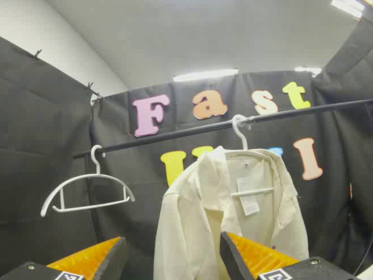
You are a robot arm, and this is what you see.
Input: What distance is there between the rail @ [291, 111] and the cream shirt @ [206, 236]?
Output: My estimate is 368 millimeters.
Input: the camera and the rail @ [291, 111] less than 200 millimeters apart? Yes or no?
Output: No
Input: Tell me if the cream shirt @ [206, 236] is beyond 200 millimeters from the camera. Yes or no?
Output: Yes
Input: distance from camera to the spot at pixel [265, 155]?
Output: 443 millimeters.
Input: Which is closest to the camera between the spot at pixel [32, 171] and the spot at pixel [70, 132]?
Output: That's the spot at pixel [32, 171].
Input: depth of the spot at pixel [287, 129]
Output: Around 1034 millimeters.
Input: From where this photo was taken, how far away is the spot at pixel [79, 205]?
Output: I'd say 882 millimeters.
